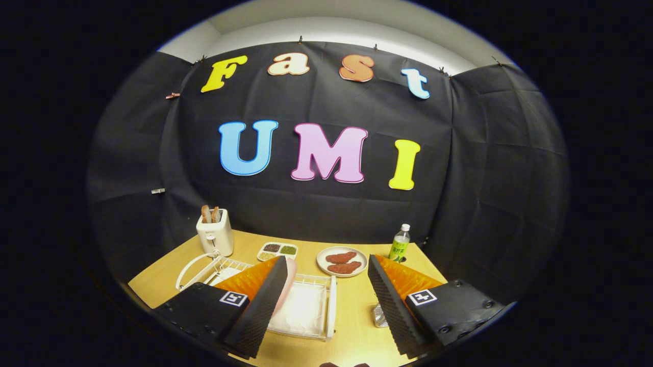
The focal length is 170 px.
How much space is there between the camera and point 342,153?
0.768 metres

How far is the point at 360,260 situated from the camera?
60.7 centimetres

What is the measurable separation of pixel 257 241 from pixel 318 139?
2.038ft

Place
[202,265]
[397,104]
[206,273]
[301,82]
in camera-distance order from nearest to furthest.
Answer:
[206,273], [202,265], [301,82], [397,104]

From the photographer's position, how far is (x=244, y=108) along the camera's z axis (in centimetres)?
66.9

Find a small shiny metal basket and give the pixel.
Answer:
(378,316)

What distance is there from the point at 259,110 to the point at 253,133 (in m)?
0.141

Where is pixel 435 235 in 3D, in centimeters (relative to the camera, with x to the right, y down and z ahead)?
(70.2, 34.9, 92.0)

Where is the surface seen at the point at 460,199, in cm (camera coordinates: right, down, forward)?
(77.6, 6.0, 77.6)

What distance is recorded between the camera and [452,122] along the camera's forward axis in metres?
0.796

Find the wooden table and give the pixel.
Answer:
(357, 326)

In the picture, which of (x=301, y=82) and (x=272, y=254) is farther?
(x=301, y=82)

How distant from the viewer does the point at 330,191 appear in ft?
2.611

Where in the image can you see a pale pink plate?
(292, 269)

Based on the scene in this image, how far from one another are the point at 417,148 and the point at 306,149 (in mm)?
595

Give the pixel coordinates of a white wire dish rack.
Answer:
(311, 311)

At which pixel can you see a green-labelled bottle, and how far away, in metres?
(400, 243), 0.546 metres

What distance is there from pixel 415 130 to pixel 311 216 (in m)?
0.769

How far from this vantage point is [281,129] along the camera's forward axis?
716 mm

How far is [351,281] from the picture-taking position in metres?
0.494

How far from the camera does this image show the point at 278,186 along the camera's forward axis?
0.767 meters

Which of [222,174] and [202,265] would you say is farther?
[222,174]
